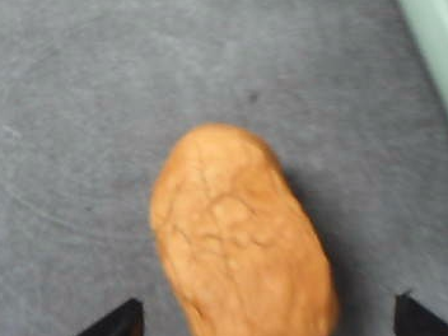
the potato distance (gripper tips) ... 0.05 metres
